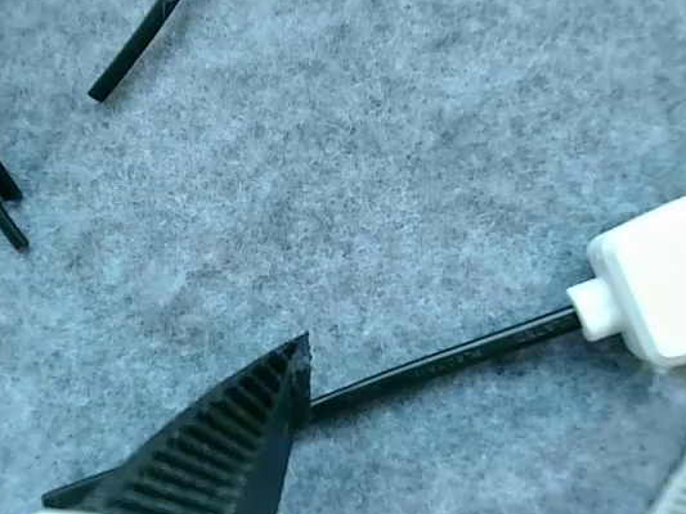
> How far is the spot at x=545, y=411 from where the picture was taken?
12.6 cm
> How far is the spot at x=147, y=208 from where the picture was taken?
14.3 cm
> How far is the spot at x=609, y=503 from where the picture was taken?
12.2 cm
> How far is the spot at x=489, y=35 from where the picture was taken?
13.3 cm
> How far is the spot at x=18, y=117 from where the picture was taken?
15.0 cm
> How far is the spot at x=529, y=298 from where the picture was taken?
12.8 cm
